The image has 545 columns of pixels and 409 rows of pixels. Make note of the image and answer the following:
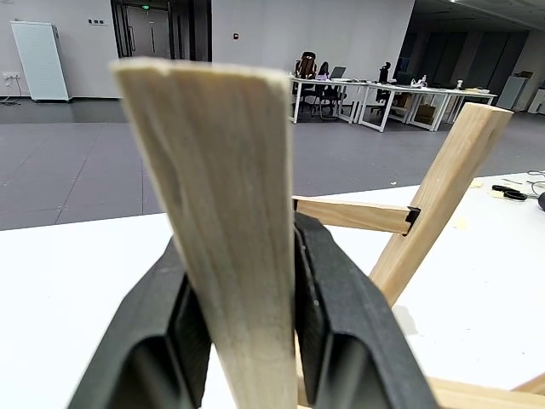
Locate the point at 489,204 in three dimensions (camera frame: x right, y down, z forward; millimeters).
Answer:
(518, -20, 605)

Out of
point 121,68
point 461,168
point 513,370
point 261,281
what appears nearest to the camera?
point 121,68

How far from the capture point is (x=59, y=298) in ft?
0.915

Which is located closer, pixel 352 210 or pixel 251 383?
pixel 251 383

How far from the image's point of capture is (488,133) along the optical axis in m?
0.145

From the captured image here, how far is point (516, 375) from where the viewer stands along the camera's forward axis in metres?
0.251

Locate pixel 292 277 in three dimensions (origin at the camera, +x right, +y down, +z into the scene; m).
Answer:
(0.006, 0.016, 0.062)

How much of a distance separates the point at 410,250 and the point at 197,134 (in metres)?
0.191

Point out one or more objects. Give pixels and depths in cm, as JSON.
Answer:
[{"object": "leg", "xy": [230, 213], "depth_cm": 5.3}]

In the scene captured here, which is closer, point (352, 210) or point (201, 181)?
point (201, 181)

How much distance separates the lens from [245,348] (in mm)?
74

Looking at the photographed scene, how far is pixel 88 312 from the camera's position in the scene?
0.269 metres

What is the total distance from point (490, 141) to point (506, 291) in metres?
0.320

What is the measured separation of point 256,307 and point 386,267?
175 mm

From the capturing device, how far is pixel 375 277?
0.729 feet

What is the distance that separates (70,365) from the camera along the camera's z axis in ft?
0.734

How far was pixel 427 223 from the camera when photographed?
178 millimetres
